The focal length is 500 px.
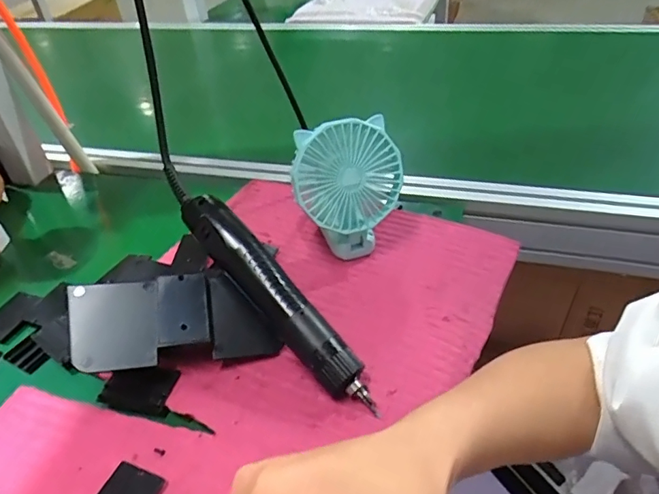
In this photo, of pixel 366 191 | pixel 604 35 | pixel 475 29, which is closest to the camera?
pixel 366 191

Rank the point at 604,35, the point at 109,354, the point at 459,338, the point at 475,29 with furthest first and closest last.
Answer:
the point at 475,29 > the point at 604,35 > the point at 459,338 > the point at 109,354

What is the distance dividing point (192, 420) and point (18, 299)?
24.3 centimetres

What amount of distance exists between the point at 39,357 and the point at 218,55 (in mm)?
969

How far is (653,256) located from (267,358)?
427mm

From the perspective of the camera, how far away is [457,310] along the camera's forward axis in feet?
1.42

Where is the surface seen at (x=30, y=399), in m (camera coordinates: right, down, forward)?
(-0.233, 0.119, 0.391)

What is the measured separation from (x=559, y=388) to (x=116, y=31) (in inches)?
56.39

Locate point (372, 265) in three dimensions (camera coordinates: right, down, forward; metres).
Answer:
(0.042, 0.017, 0.485)

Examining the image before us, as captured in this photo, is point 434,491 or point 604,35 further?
point 604,35

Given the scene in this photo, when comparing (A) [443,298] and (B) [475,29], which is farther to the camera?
(B) [475,29]

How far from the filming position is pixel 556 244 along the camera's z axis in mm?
568

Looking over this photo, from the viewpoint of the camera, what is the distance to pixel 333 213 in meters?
0.47

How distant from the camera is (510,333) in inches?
39.35

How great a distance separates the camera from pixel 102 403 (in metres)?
0.38

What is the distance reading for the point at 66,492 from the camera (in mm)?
331

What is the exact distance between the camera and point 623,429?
29.3 centimetres

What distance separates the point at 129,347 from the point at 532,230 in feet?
1.42

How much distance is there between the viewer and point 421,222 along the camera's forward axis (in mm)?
525

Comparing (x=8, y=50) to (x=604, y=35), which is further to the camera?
(x=604, y=35)

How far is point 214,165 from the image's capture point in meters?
0.67

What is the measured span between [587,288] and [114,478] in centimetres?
83.1

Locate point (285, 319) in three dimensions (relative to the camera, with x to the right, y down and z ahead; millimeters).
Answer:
(-33, 55, 380)
